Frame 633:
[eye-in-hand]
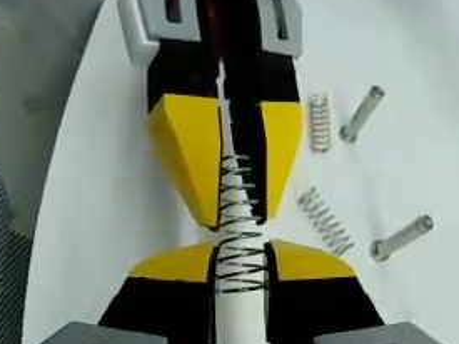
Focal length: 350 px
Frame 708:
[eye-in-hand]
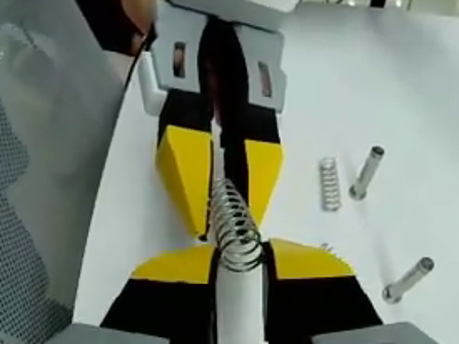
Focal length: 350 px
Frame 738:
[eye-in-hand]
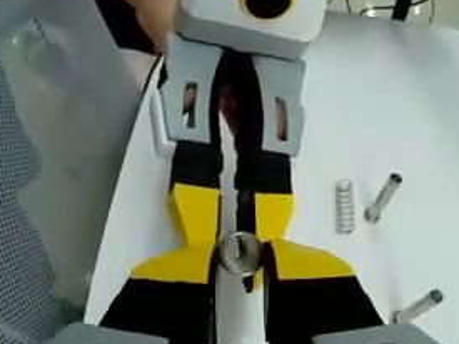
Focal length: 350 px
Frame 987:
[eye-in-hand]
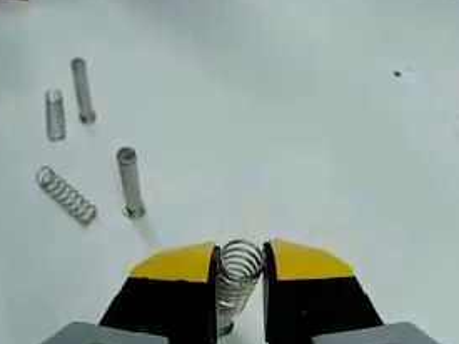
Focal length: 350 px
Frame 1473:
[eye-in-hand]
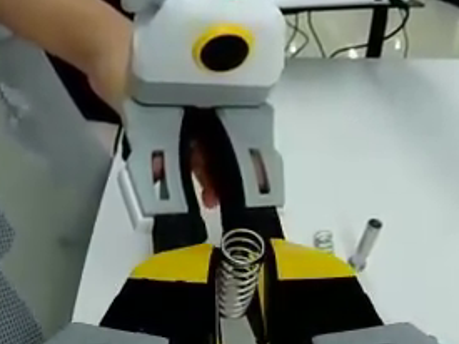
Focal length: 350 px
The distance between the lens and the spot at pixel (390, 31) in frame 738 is 21in.
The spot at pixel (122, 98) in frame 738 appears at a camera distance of 14in.
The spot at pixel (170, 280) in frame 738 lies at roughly 4in from the camera.
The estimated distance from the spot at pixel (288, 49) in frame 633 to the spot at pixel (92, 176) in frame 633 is 6in.
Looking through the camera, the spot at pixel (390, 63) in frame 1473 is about 23in away.
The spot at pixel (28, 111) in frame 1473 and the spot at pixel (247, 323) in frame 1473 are 10in apart.
